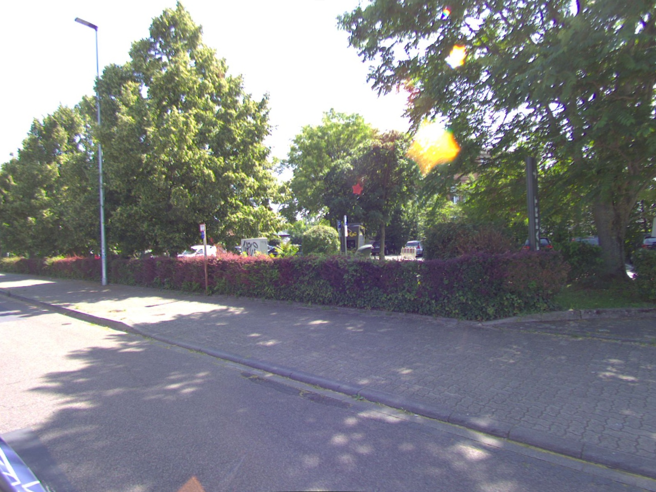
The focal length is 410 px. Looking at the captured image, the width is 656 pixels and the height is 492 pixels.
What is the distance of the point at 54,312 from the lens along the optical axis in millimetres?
10967

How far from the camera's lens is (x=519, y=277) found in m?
6.84

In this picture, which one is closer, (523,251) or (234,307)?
(523,251)

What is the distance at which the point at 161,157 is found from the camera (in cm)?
1362

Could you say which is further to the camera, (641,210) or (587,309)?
(641,210)

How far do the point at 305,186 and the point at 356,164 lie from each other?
390cm

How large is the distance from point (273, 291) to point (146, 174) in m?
9.55

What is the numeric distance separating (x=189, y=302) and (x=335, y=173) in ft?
49.6

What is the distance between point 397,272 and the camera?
789 cm

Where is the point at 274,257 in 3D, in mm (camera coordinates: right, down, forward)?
(-1436, 300, 10888)

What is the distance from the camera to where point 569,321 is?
6.78m

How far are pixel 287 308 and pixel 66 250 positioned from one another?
82.9ft

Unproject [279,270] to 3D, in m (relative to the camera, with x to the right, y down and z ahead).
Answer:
(-1.16, 0.58, 9.82)

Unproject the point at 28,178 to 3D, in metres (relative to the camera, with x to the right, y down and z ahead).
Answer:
(-18.08, -3.95, 24.47)

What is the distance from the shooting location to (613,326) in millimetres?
6160

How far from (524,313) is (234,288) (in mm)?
7197

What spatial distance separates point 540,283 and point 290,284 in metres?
5.21

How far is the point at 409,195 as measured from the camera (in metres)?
24.4

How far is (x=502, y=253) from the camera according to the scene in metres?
6.81

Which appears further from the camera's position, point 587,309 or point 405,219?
point 405,219

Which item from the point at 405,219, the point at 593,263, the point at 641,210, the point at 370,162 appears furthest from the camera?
the point at 405,219

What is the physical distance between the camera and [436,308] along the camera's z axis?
738 cm

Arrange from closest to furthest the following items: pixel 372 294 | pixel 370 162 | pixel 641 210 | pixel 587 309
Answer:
pixel 587 309 < pixel 372 294 < pixel 641 210 < pixel 370 162
